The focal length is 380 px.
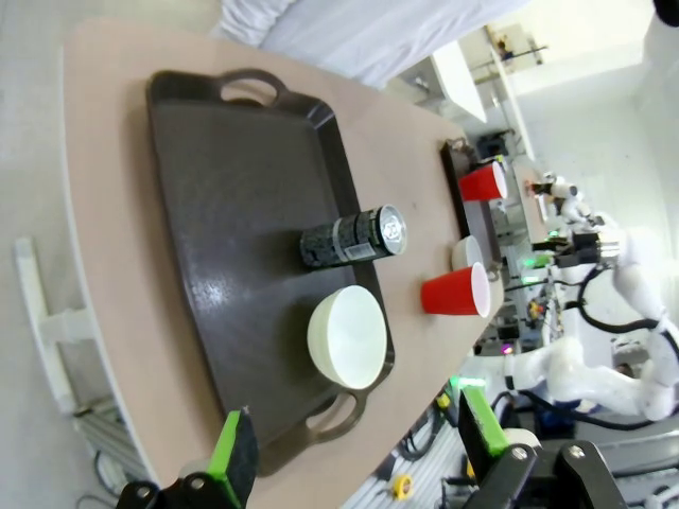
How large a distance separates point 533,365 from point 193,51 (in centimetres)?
112.3

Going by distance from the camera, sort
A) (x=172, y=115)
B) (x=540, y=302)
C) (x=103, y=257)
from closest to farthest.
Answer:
(x=103, y=257) < (x=172, y=115) < (x=540, y=302)

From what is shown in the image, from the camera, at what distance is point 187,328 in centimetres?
31.0

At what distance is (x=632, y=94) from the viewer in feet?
11.455

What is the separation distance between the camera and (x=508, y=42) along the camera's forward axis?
3638 millimetres

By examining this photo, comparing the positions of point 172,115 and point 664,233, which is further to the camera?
point 664,233

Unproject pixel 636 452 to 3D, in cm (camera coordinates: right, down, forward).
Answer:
(286.9, 185.5, 257.2)

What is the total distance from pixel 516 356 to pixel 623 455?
10.253 ft

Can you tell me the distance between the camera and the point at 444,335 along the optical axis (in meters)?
0.750

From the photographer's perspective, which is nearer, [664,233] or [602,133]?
[664,233]

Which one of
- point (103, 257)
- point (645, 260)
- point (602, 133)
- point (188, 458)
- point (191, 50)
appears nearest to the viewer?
point (103, 257)

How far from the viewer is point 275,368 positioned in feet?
1.237

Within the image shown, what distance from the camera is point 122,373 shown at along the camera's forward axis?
0.830 ft

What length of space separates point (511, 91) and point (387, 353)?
3930 millimetres

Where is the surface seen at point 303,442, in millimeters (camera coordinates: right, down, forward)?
(-36, 187, 364)

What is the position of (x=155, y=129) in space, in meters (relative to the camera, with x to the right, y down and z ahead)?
(-0.152, -0.108, 0.281)

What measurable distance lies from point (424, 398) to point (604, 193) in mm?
4747

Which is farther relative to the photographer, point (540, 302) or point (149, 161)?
point (540, 302)

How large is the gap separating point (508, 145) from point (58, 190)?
5181mm

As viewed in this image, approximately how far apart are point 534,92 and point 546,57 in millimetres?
444

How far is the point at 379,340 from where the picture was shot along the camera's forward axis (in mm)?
446

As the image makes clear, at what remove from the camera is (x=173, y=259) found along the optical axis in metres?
0.311

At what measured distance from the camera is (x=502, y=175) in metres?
0.986
